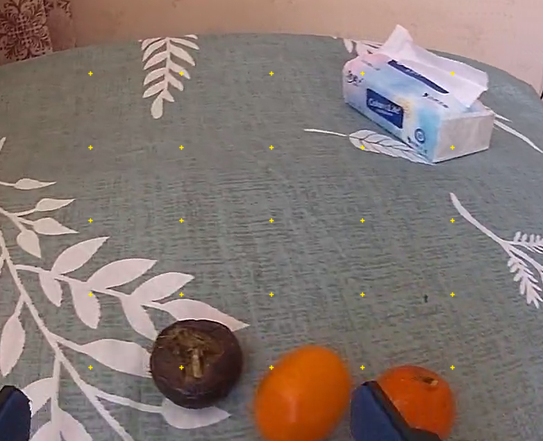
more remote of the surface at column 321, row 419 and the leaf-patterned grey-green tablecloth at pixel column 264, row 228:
the leaf-patterned grey-green tablecloth at pixel column 264, row 228
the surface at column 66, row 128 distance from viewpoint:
13.5 in
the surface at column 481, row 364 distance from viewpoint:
7.8 in
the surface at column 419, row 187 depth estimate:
12.1 in
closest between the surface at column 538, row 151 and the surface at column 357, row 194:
the surface at column 357, row 194
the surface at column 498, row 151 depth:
14.8 in
